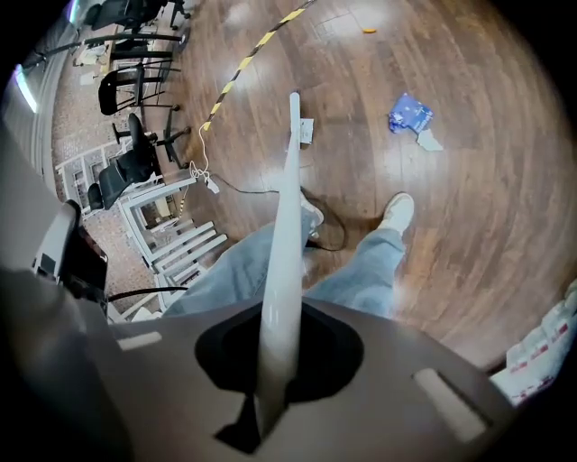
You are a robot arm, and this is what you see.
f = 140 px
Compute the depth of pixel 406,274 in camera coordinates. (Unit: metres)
0.516

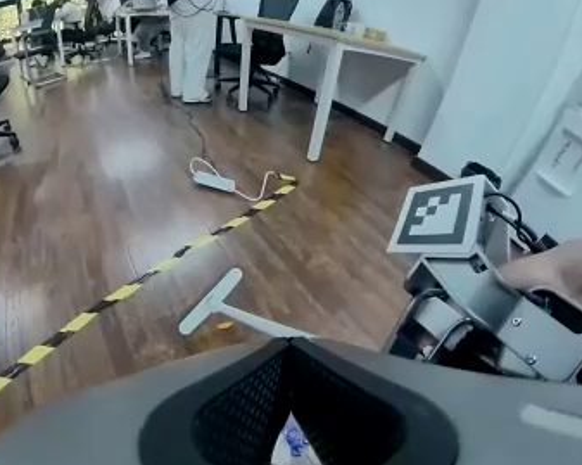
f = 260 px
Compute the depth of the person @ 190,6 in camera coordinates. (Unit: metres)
1.534

